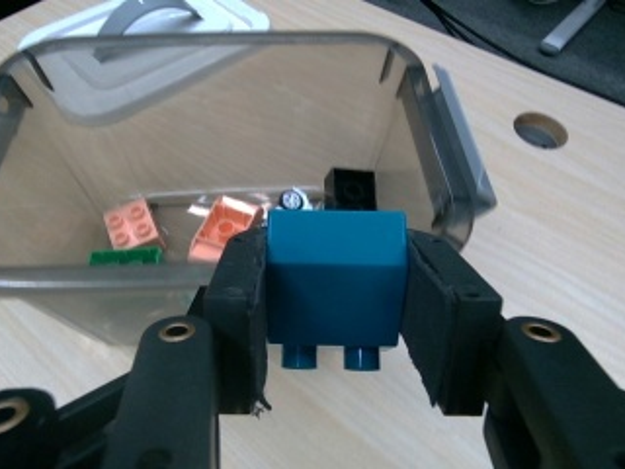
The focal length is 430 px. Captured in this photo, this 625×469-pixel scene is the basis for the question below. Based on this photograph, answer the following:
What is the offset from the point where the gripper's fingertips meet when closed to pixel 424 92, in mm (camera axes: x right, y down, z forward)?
(56, -83, 119)

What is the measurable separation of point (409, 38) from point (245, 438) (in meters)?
0.439

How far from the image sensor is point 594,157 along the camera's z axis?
0.392 m

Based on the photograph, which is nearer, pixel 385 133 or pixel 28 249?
pixel 28 249

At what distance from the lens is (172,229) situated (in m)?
0.326

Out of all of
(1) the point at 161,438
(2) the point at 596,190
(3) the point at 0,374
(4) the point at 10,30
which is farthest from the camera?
(4) the point at 10,30

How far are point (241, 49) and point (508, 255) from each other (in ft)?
0.796

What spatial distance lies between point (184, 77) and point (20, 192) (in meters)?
0.118

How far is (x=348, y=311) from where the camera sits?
0.319 ft

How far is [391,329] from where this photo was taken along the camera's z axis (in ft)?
0.322

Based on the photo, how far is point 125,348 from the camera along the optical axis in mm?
274

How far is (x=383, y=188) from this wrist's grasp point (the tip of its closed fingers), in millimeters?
180

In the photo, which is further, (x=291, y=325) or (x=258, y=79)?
(x=258, y=79)

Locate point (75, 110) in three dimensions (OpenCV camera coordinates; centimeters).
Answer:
(-15.4, -8.0, 26.7)

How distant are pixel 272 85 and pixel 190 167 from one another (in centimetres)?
9.9

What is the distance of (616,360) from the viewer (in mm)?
289

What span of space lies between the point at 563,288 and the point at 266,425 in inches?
9.15

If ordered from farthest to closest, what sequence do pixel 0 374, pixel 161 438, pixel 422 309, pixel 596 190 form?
pixel 596 190, pixel 0 374, pixel 422 309, pixel 161 438

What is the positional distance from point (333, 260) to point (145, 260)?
22.3 centimetres

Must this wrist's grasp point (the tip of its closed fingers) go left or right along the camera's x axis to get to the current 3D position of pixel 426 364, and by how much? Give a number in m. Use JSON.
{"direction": "right", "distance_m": 0.018}

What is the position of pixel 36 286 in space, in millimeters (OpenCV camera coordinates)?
(-106, 20, 157)

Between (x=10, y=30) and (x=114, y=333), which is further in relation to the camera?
(x=10, y=30)

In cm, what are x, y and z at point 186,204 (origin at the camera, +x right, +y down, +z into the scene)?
(-10.2, -2.4, 33.9)

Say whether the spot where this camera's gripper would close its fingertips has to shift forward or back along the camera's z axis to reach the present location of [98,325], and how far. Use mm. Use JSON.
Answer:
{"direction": "forward", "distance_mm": 116}

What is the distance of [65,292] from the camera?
16.0 cm

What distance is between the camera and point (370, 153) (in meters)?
0.303

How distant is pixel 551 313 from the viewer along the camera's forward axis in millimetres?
305
